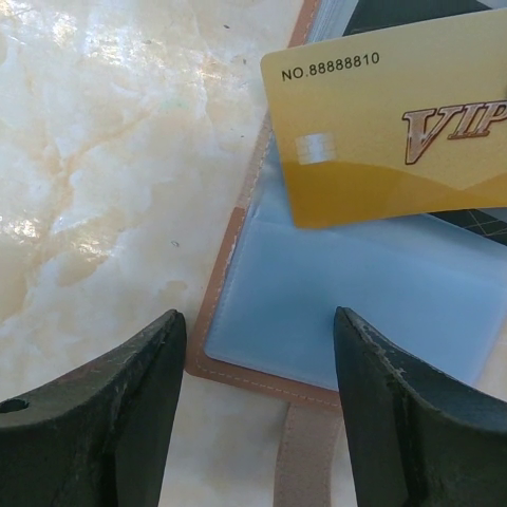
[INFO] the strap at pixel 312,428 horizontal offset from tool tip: Right 1.9 cm
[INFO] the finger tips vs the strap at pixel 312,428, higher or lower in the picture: Higher
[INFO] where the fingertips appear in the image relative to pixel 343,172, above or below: Below
